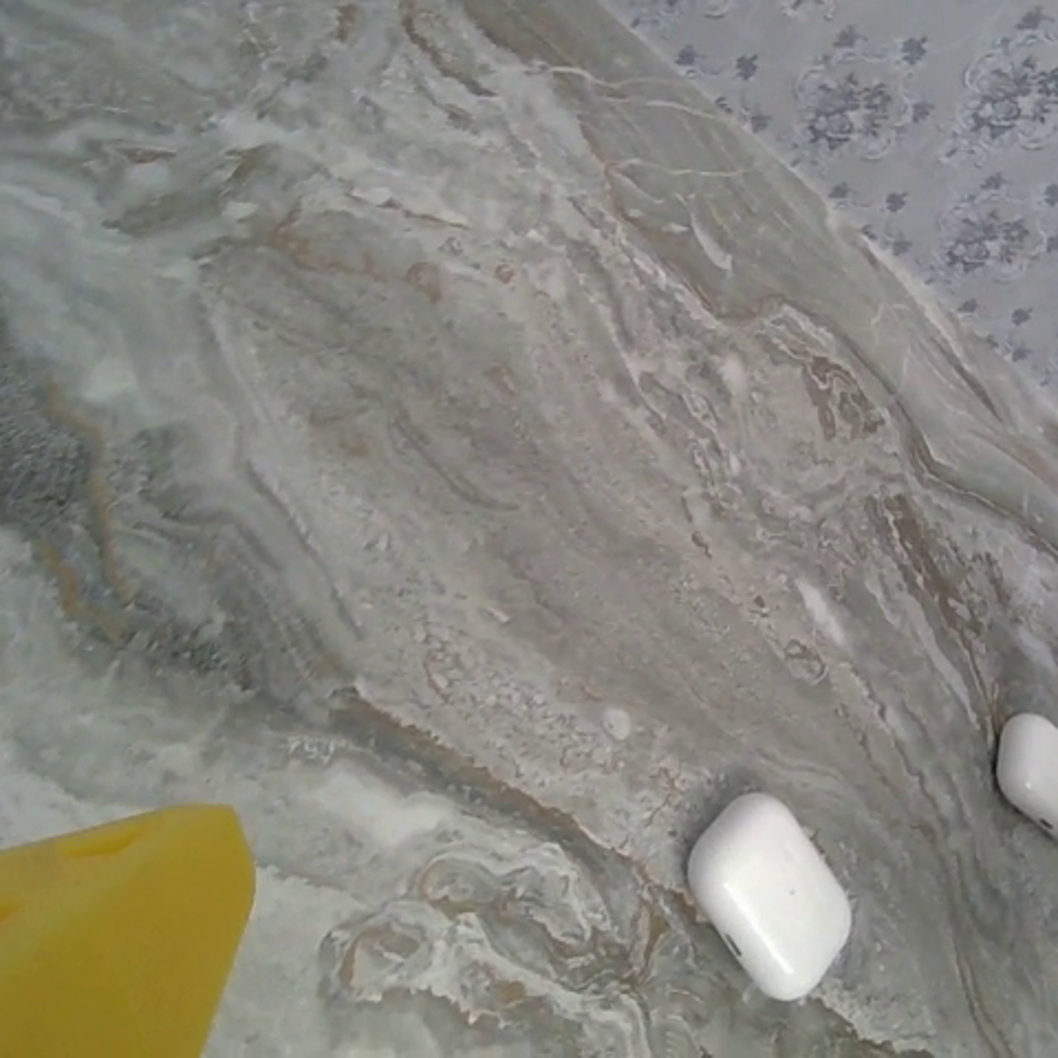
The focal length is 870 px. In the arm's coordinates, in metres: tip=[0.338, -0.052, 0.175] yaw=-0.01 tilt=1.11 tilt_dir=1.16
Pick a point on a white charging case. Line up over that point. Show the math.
White charging case: pixel (768, 891)
Spot straight below the gripper: (255, 935)
Gap right in the image ≈ 0.145 m
Gap up in the image ≈ 0.019 m
Image right, in the arm's axes = (cos(yaw), sin(yaw)) = (cos(-0.01), sin(-0.01)) = (1.000, -0.010)
Image up, in the arm's axes = (-sin(yaw), cos(yaw)) = (0.010, 1.000)
Move = gap right × image right + gap up × image up = 0.145 × (1.000, -0.010) + 0.019 × (0.010, 1.000) = (0.145, 0.018) m
New position = tip + move = (0.338, -0.052) + (0.145, 0.018) = (0.483, -0.034) m
Length of the move = √(0.145² + 0.018²) = 0.146 m
Lined up before the move (within 0.02 m)? 0.146 ≥ 0.02, so no
